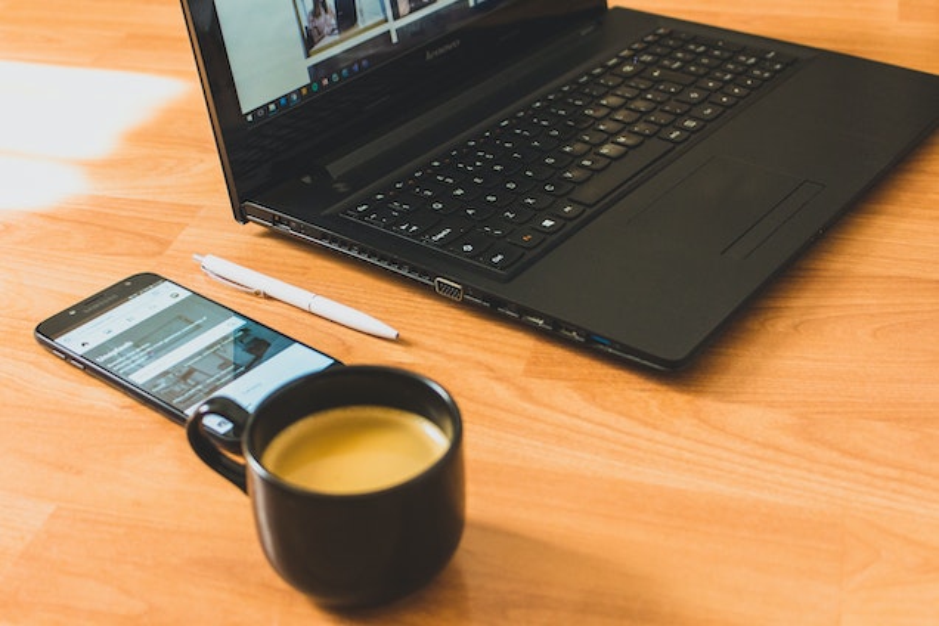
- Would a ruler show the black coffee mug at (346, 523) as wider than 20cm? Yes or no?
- no
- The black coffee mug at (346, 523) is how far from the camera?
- 64.7cm
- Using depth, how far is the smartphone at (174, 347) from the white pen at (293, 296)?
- 7.0cm
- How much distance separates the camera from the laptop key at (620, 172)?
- 89.9cm
